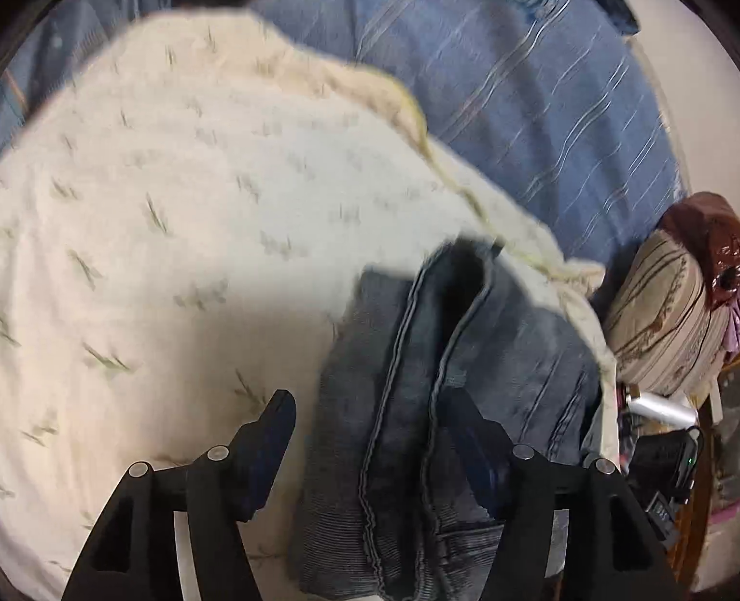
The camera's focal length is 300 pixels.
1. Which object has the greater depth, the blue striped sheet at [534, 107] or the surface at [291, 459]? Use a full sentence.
Of the blue striped sheet at [534, 107] and the surface at [291, 459], the camera is farther from the blue striped sheet at [534, 107].
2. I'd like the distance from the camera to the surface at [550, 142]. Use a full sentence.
The camera depth at the surface at [550, 142] is 30.9 centimetres.
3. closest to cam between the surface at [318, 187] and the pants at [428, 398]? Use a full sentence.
Depth-wise, of the surface at [318, 187] and the pants at [428, 398], the nearer is the pants at [428, 398].
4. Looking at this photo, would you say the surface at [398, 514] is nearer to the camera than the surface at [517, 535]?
no
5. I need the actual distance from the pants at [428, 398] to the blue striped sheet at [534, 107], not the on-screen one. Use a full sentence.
The 3D distance between the pants at [428, 398] and the blue striped sheet at [534, 107] comes to 38.2 centimetres.
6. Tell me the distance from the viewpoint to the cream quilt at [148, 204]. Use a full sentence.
Looking through the camera, the cream quilt at [148, 204] is about 11.7 centimetres away.
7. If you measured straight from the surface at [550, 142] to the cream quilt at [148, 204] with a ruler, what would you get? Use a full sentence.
As the crow flies, the surface at [550, 142] to the cream quilt at [148, 204] is 43.9 centimetres.
